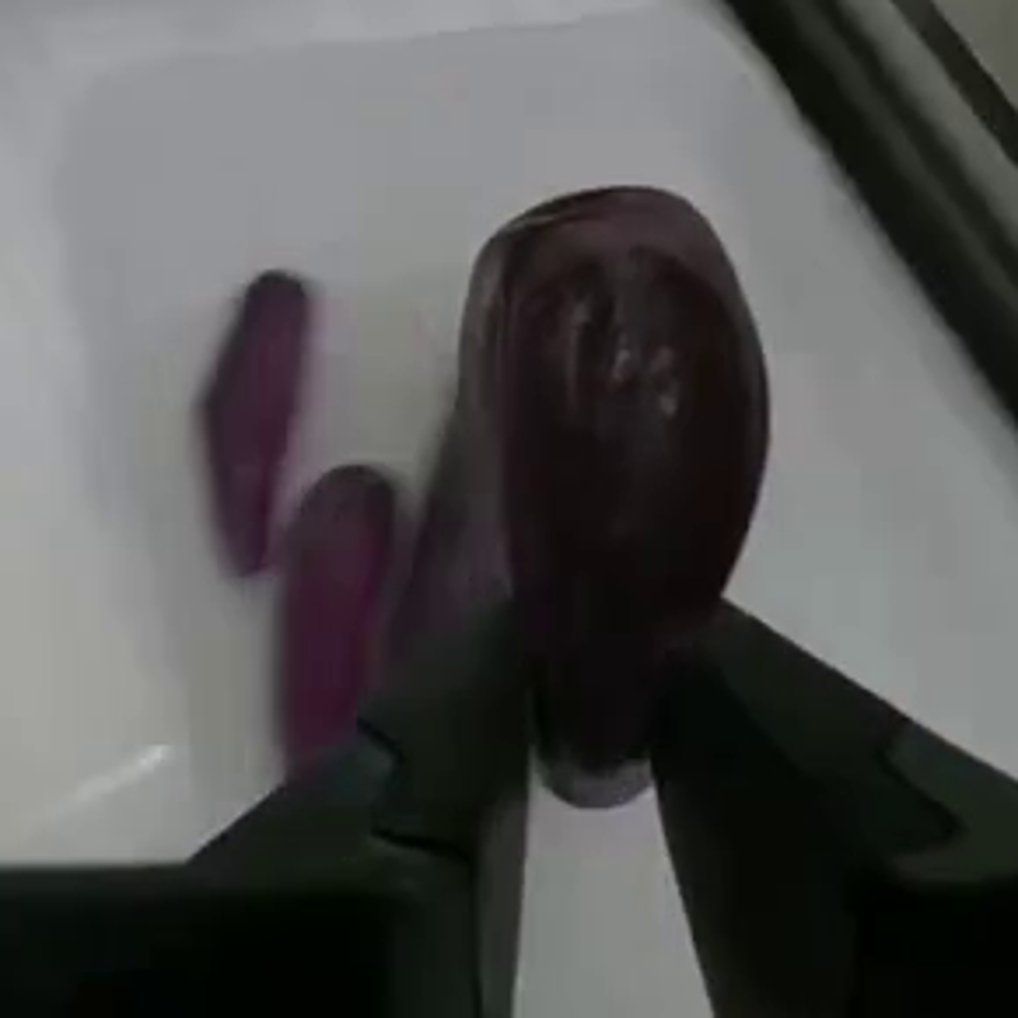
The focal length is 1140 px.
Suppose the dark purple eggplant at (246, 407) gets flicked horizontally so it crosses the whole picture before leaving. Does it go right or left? right
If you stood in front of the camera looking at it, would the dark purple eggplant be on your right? yes
